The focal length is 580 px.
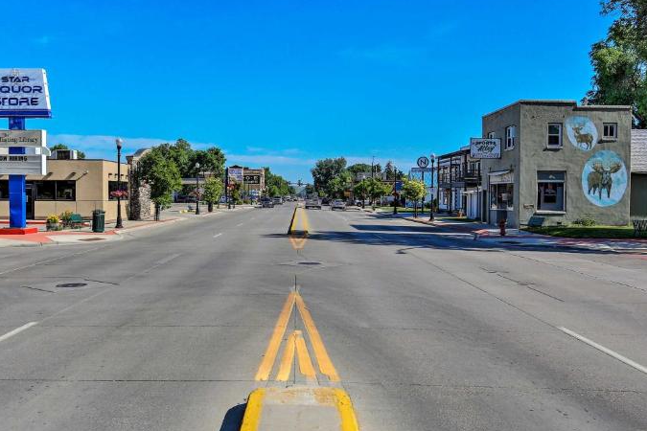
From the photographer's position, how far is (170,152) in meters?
54.9

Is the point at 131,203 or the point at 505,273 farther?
the point at 131,203

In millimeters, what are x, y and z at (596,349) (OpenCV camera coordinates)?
(3792, 1861, 8592)

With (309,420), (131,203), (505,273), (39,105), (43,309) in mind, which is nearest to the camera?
(309,420)

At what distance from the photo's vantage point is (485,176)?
4744 cm

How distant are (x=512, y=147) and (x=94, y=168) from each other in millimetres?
29905

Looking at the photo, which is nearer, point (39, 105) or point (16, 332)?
point (16, 332)

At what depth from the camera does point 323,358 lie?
741cm

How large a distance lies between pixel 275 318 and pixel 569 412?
16.1 feet

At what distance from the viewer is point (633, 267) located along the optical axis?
19626 millimetres

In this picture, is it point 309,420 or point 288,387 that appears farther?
point 288,387

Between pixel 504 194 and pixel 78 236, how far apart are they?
1175 inches

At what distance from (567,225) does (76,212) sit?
113 feet

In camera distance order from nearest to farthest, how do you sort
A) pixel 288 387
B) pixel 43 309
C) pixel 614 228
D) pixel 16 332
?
pixel 288 387 < pixel 16 332 < pixel 43 309 < pixel 614 228

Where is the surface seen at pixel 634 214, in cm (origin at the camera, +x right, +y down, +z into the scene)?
(2253, -17, 4471)

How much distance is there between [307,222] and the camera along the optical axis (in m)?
45.6

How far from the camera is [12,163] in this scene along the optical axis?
99.5 feet

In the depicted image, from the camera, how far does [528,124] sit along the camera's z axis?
4048cm

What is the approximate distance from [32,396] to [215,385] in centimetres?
188

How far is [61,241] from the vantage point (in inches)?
1041

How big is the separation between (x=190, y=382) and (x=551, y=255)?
66.2 feet

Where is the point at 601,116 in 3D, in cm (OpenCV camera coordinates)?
(1873, -678, 4108)

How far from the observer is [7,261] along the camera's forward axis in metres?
18.3
